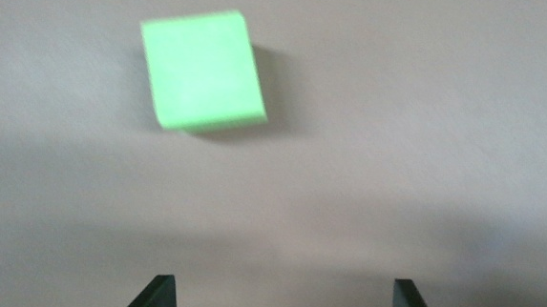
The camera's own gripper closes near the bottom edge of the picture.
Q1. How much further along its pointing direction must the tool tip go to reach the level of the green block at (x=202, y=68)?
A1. Around 6.1 centimeters to go.

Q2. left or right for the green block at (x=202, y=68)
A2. Left, judging by the image.

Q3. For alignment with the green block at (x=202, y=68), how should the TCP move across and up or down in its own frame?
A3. Move the gripper 5.1 centimeters to the left and 11.0 centimeters up.

